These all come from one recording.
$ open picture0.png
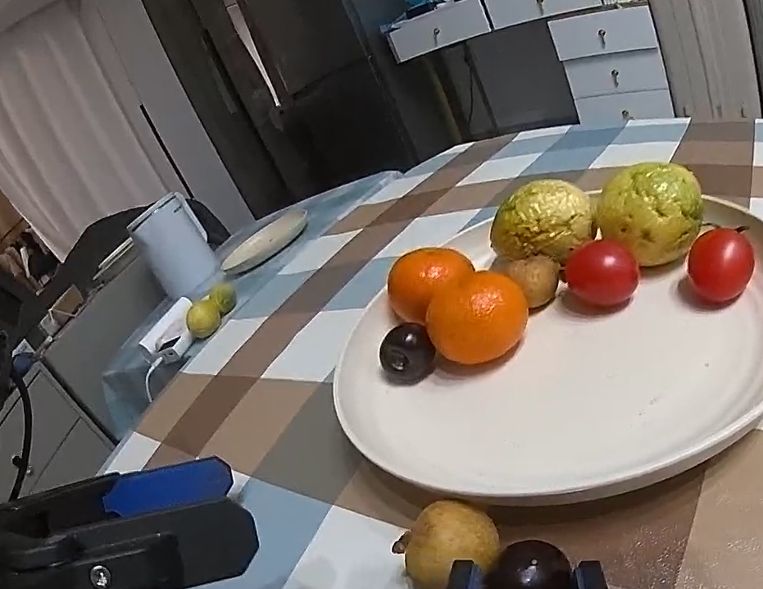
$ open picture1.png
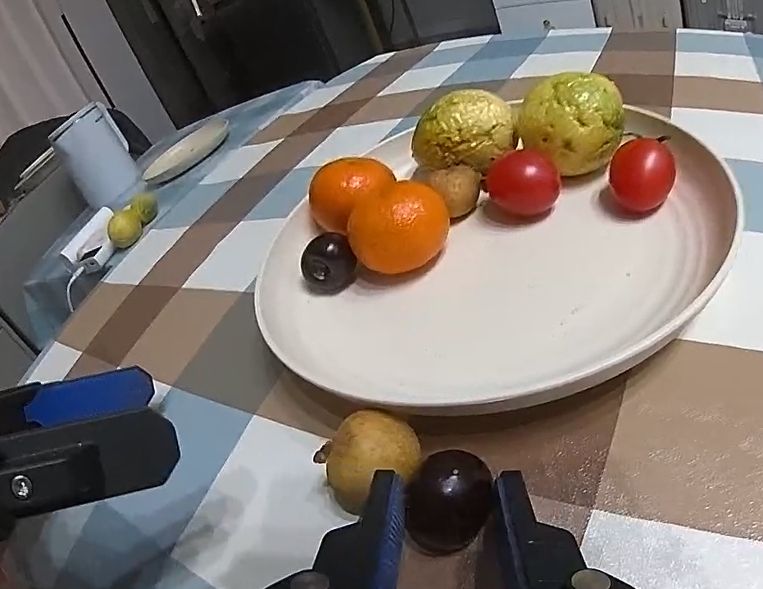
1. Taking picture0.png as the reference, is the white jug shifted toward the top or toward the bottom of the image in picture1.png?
Toward the top
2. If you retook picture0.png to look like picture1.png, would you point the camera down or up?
Down
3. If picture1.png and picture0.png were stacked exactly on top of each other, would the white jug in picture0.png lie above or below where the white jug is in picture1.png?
Below
